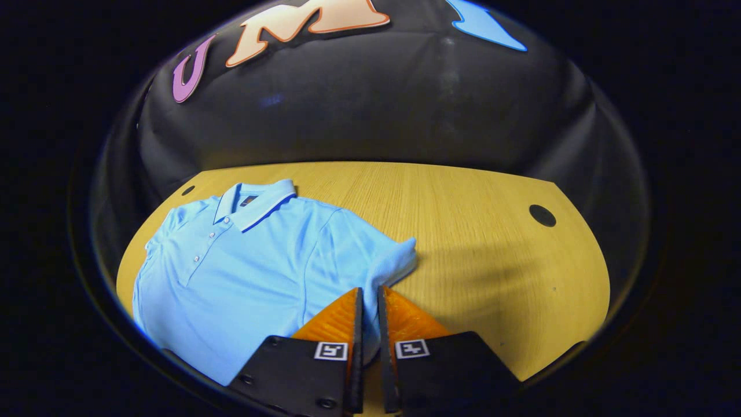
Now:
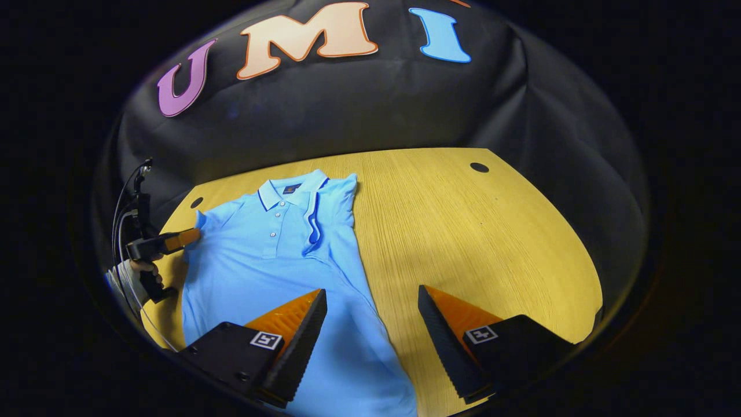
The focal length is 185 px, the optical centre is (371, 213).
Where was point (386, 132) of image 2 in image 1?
[404, 135]
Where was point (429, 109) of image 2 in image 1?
[475, 105]
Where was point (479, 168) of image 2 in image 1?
[540, 217]
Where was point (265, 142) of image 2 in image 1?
[254, 136]
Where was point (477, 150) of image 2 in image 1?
[543, 185]
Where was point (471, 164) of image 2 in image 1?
[531, 207]
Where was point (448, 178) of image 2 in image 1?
[482, 232]
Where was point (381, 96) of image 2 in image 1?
[398, 79]
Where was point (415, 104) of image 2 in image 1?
[453, 95]
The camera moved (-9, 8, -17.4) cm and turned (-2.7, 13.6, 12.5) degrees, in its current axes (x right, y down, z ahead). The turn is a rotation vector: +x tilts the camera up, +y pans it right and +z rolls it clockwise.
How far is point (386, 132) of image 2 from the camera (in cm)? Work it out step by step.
In image 1: (404, 135)
Lens distortion: too large to triangulate
Depth ≈ 47.0 cm
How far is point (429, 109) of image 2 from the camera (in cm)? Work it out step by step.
In image 1: (475, 105)
Lens distortion: too large to triangulate
Depth ≈ 42.4 cm
